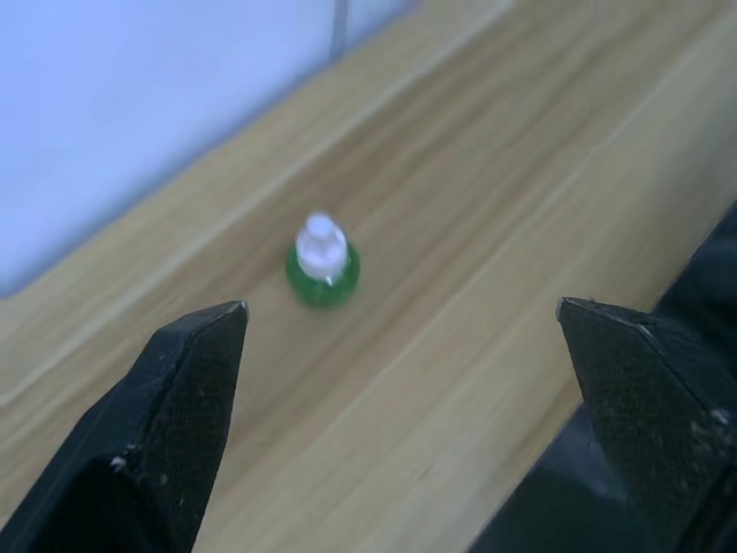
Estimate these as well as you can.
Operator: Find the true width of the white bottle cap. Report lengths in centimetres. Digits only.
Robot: 3
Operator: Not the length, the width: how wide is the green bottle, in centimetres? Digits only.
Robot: 5
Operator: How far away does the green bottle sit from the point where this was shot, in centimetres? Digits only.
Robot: 29
